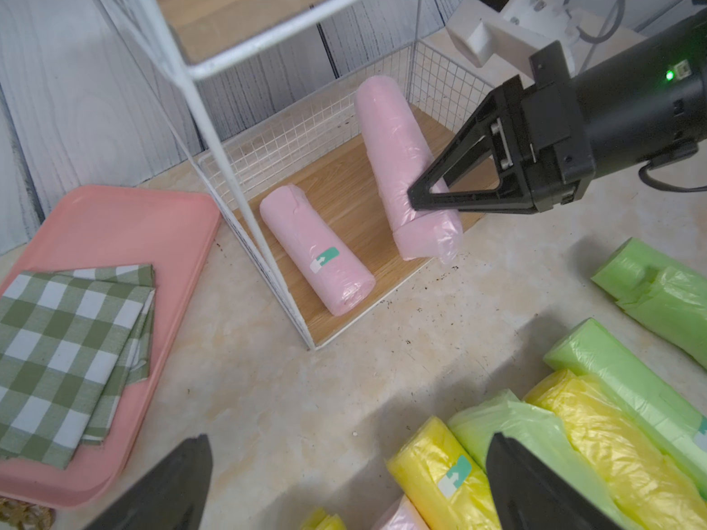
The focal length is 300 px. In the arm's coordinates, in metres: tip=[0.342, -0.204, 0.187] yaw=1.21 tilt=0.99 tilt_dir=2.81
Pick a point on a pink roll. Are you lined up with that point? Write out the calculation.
Pink roll: at (397, 147)
Going straight down, the gripper lands at: (353, 457)
Error right in the picture ~ 0.043 m
Error up in the picture ~ 0.189 m
Picture right, in the arm's axes = (cos(yaw), sin(yaw)) = (cos(1.21), sin(1.21)) = (0.353, 0.936)
Picture up, in the arm's axes = (-sin(yaw), cos(yaw)) = (-0.936, 0.353)
Move = error right * picture right + error up * picture up = 0.043 * (0.353, 0.936) + 0.189 * (-0.936, 0.353) = (-0.162, 0.107) m
Goal = tip + move = (0.342, -0.204) + (-0.162, 0.107) = (0.180, -0.097) m
Length of the move = sqrt((-0.162)**2 + 0.107**2) = 0.194 m
Lined up (within 0.02 m)? 0.194 >= 0.02, so no
